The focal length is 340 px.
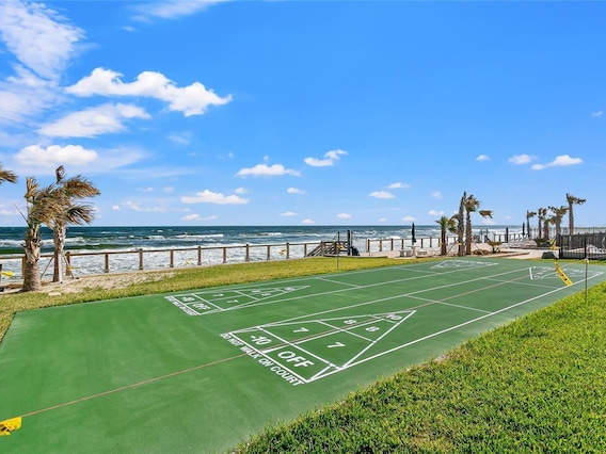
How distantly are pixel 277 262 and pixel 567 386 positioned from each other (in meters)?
15.2

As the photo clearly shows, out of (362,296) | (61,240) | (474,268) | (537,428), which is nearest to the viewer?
(537,428)

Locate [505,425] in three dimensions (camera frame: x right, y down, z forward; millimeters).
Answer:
(1856, 1832, 3197)

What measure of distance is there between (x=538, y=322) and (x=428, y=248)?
2109 centimetres

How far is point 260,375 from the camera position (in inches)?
174

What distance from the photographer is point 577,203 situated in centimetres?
3181

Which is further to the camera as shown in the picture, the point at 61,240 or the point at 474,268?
the point at 474,268

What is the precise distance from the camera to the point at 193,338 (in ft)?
19.2

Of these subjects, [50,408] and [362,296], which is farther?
[362,296]

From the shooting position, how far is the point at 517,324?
255 inches

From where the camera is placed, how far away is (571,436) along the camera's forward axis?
3.03m

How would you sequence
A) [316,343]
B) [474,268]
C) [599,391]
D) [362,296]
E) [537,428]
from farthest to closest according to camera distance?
[474,268] → [362,296] → [316,343] → [599,391] → [537,428]

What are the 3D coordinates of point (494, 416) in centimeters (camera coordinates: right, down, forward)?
(184, 182, 334)

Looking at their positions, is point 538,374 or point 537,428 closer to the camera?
point 537,428

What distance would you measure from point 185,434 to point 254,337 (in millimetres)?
2689

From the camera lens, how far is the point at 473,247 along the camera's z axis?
2830cm

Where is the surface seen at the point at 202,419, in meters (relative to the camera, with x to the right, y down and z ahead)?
(-1.02, 1.94, 3.46)

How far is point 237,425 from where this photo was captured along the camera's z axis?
11.0 feet

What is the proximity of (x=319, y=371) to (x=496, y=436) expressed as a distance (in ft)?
6.89

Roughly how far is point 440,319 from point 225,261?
43.9 ft

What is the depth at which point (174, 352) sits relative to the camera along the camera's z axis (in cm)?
527

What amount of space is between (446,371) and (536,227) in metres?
41.0

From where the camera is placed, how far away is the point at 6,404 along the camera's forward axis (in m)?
3.76
